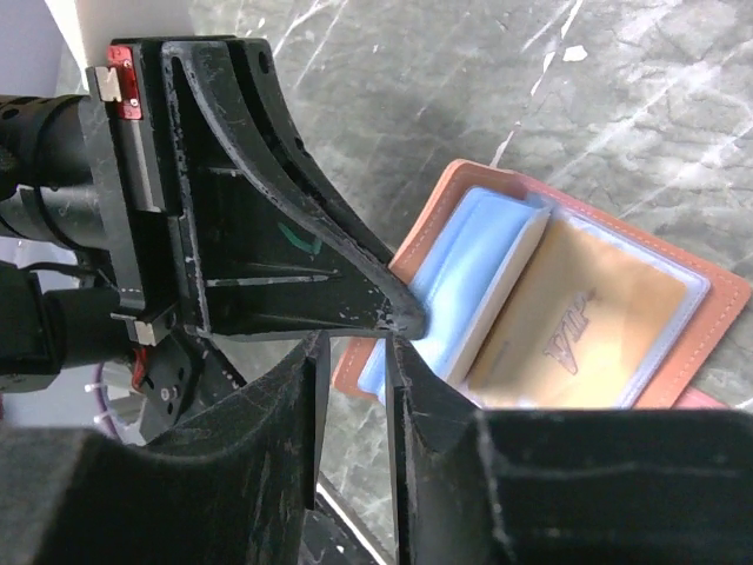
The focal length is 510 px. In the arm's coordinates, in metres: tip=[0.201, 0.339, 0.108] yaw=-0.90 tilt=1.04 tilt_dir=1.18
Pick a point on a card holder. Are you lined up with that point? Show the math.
Card holder: at (465, 175)
Going straight down, the gripper lands at: (506, 319)
Offset right in the image ≈ 0.014 m (measured parallel to the ground, though from here the point appears left of the landing spot)
Offset up in the image ≈ 0.053 m
Image right, in the arm's axes = (cos(yaw), sin(yaw)) = (cos(-0.90), sin(-0.90)) = (0.622, -0.783)
Image up, in the arm's axes = (-sin(yaw), cos(yaw)) = (0.783, 0.622)
Move = offset right · image right + offset up · image up = 0.014 · (0.622, -0.783) + 0.053 · (0.783, 0.622) = (0.050, 0.022) m
Target = tip + move = (0.201, 0.339) + (0.050, 0.022) = (0.251, 0.361) m
Distance to move = √(0.050² + 0.022²) = 0.055 m
Lined up (within 0.02 m)? 0.055 ≥ 0.02, so no
